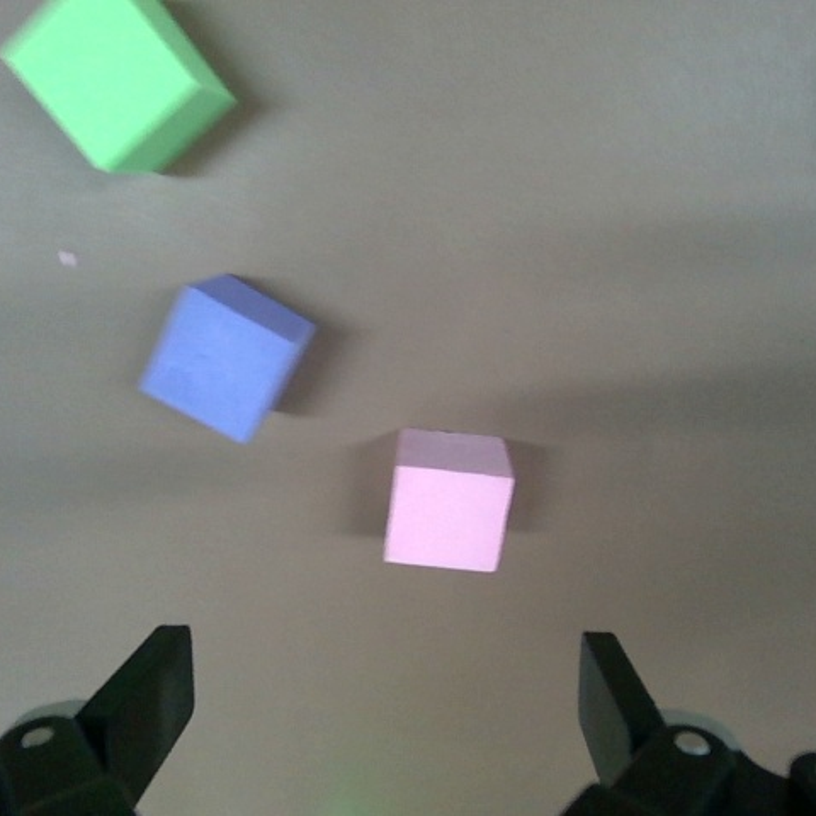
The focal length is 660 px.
Please state the horizontal and vertical adjustment that aligns the gripper's axis with the green block at pixel (111, 67). Report lengths in cm. A rough figure will do.
Left by 13 centimetres, up by 20 centimetres
How far ahead of the fingertips is the deep pink block at pixel (451, 476), measured along the gripper's pointing direction in cm? A rough figure will do.
Approx. 18 centimetres
Give me the fingertip distance to the purple block at pixel (228, 349). Report lengths in cm. A rough figure will do.
Approx. 21 centimetres
sideways move needed to align with the deep pink block at pixel (451, 476) in cm? A rough figure will do.
Right by 2 centimetres
How much further along its pointing direction must the tool tip go to reach the level of the green block at pixel (111, 67) in cm? A rough figure will do.
Approx. 14 centimetres
Using the camera on the wrist, should the hand be nudged up or down to point right at the deep pink block at pixel (451, 476)?
Up
